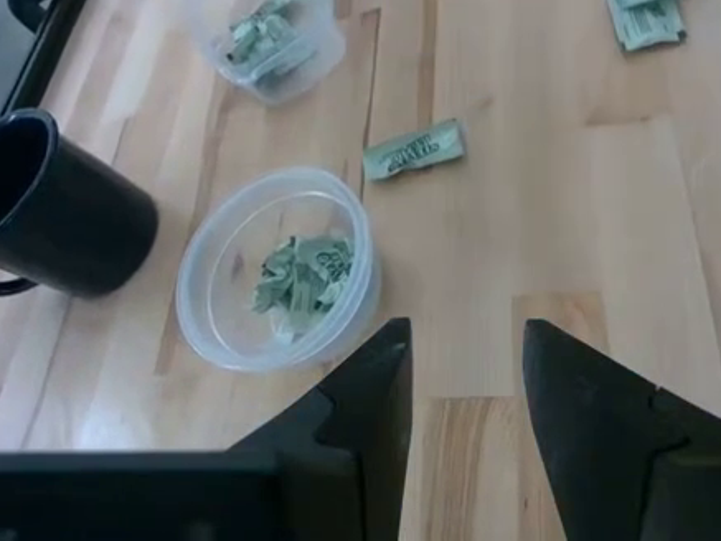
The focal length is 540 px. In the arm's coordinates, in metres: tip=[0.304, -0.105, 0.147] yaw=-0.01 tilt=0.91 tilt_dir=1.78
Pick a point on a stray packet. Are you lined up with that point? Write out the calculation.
Stray packet: pixel (414, 149)
Spot straight below the gripper: (536, 455)
Offset right in the image: about -0.053 m
Offset up in the image: about 0.172 m
Image right, in the arm's axes = (cos(yaw), sin(yaw)) = (cos(-0.01), sin(-0.01)) = (1.000, -0.010)
Image up, in the arm's axes = (-sin(yaw), cos(yaw)) = (0.010, 1.000)
Move = offset right * image right + offset up * image up = -0.053 * (1.000, -0.010) + 0.172 * (0.010, 1.000) = (-0.051, 0.173) m
Goal = tip + move = (0.304, -0.105) + (-0.051, 0.173) = (0.253, 0.068) m
Length of the move = sqrt((-0.051)^2 + 0.173^2) = 0.180 m
Lined up (within 0.02 m)? 0.180 >= 0.02, so no
